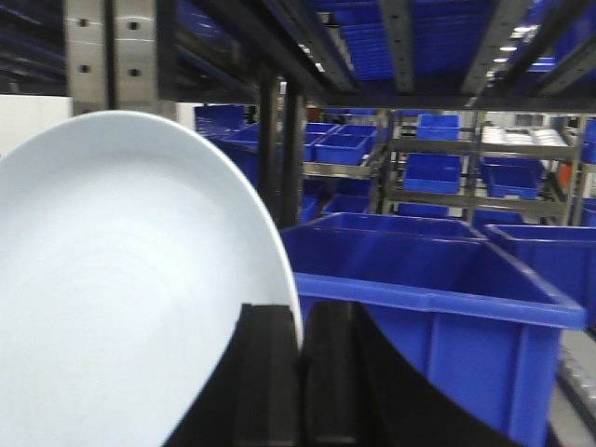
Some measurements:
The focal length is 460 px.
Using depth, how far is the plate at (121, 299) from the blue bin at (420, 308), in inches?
That's roughly 10.5 in.
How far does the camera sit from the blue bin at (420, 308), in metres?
Maybe 0.370 m.
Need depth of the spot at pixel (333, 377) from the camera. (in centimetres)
8.7 cm or so.
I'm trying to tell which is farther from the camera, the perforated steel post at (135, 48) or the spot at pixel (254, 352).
The farther one is the perforated steel post at (135, 48).
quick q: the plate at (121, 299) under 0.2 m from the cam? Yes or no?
yes
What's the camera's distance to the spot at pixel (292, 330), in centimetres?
Approximately 10.3 cm.
